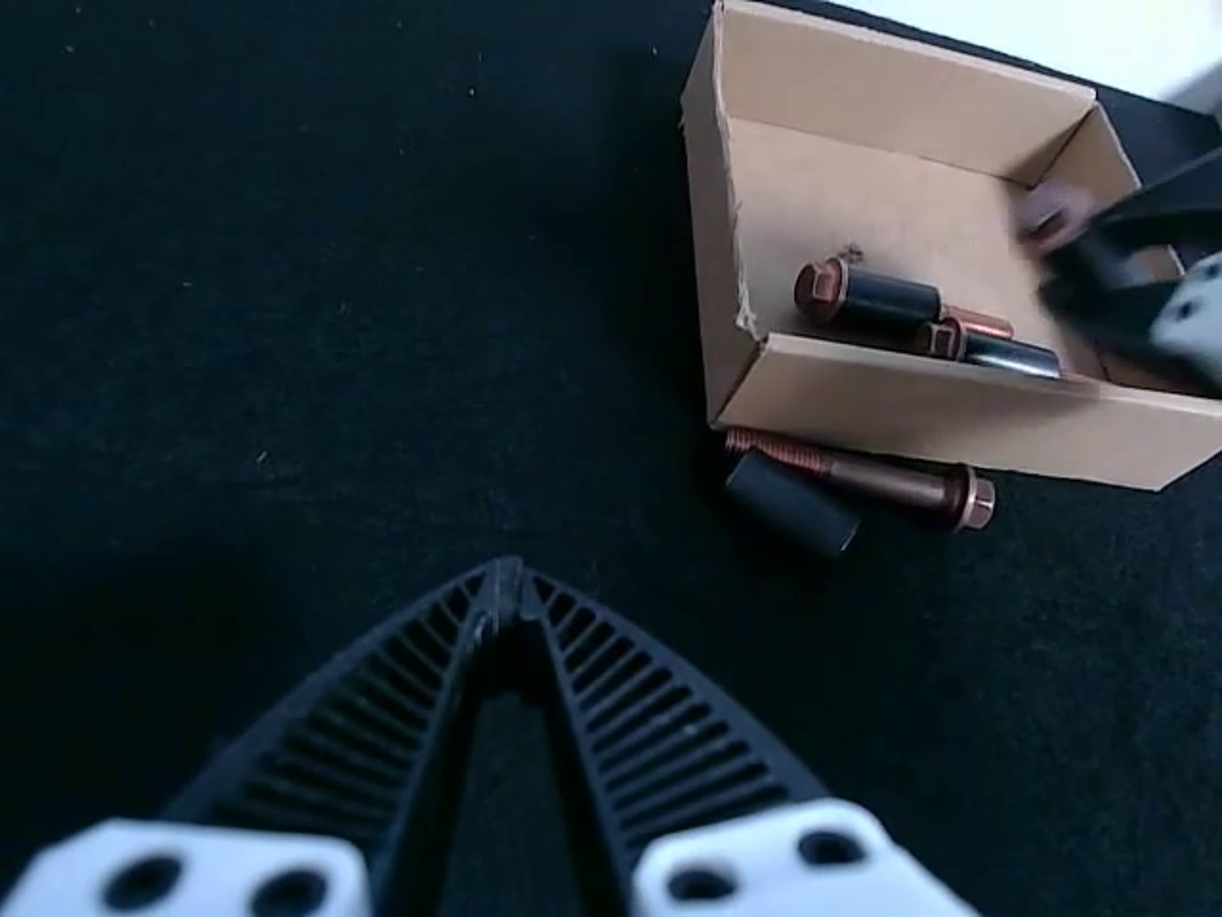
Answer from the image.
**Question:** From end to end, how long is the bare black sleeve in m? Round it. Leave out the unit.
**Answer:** 0.03

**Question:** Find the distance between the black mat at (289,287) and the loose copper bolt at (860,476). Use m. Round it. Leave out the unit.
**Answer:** 0.16

